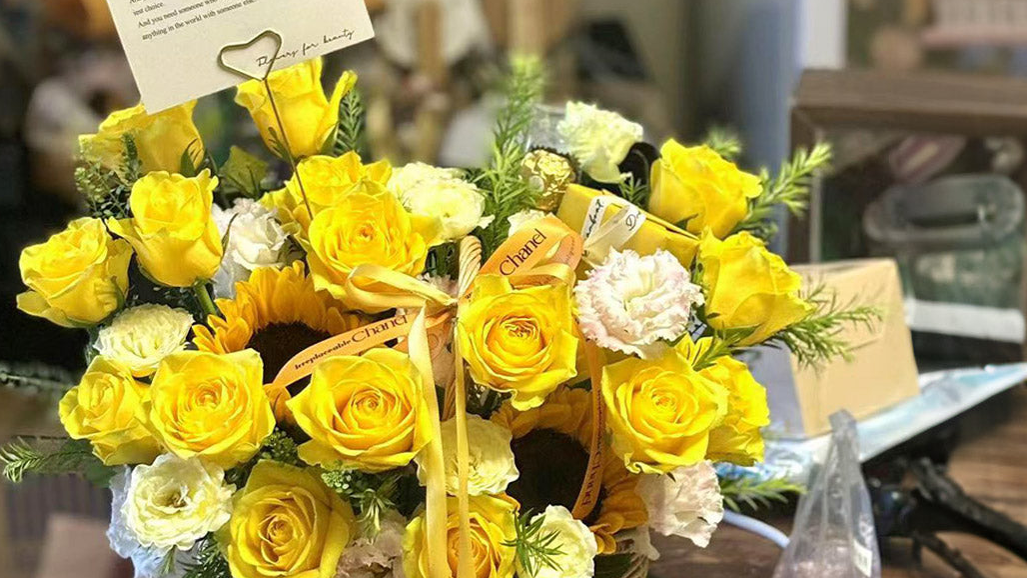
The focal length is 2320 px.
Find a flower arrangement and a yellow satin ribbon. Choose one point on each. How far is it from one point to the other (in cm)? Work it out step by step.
Flower arrangement: pixel (411, 355), depth ≈ 116.9 cm
Yellow satin ribbon: pixel (418, 331), depth ≈ 117.8 cm
Difference across the image ≈ 1.3 cm
Depth difference = 117.8 − 116.9 = 0.9 cm
Distance = √(difference across the image² + depth difference²) = √(1.3² + 0.9²) = 1.6 cm
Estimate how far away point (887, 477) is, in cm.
156.2
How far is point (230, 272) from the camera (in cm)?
125.5
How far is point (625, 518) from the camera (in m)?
1.229
